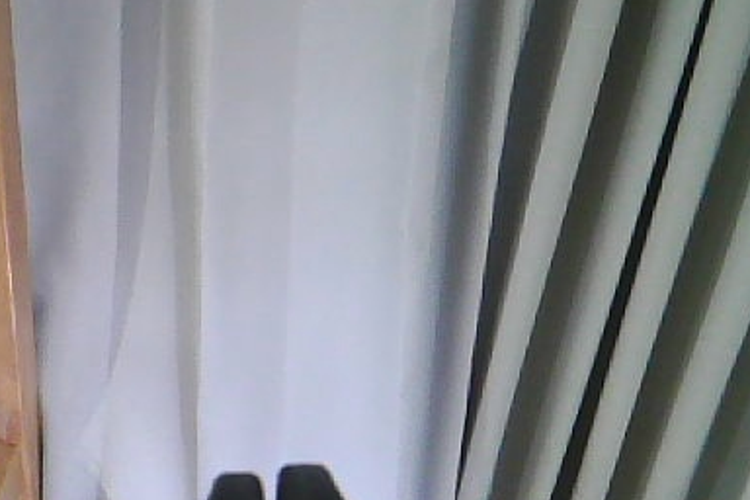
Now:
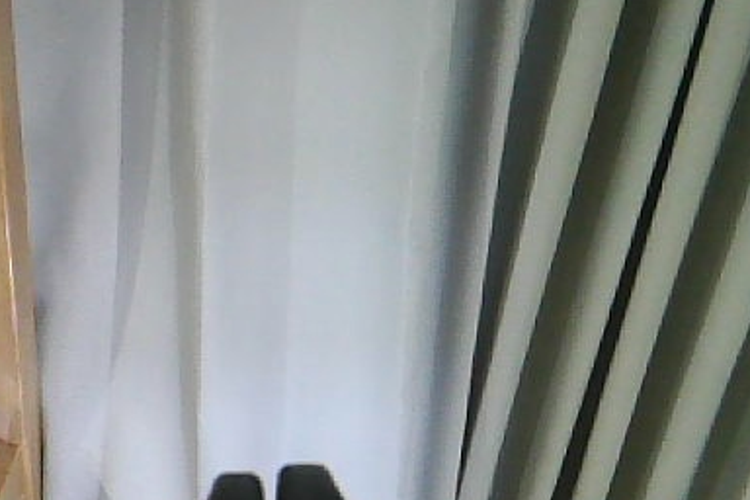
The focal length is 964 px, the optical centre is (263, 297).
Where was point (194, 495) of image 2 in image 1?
[193, 495]
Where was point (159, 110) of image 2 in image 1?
[158, 109]
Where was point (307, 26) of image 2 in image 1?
[306, 24]
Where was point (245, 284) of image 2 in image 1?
[244, 283]
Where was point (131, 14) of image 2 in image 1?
[130, 13]
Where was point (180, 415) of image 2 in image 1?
[179, 414]
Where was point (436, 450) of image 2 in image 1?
[436, 449]
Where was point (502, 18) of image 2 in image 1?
[502, 17]
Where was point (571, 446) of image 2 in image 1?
[570, 445]
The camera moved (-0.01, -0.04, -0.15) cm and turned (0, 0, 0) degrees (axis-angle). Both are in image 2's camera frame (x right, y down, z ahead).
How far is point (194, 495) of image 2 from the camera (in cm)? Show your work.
Match in image 1: (193, 495)
Lens distortion: small
Corrected for the turn = (193, 495) rotated by (0, 0, 0) degrees = (193, 495)
Parallax in x = 193 - 194 = -1 px, too small to triangulate
Estimated depth: about 105.4 cm
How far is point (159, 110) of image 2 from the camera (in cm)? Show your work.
Match in image 1: (158, 109)
Lens distortion: small
Corrected for the turn = (158, 109) rotated by (0, 0, 0) degrees = (158, 109)
Parallax in x = 158 - 159 = -1 px, too small to triangulate
Estimated depth: about 93.8 cm
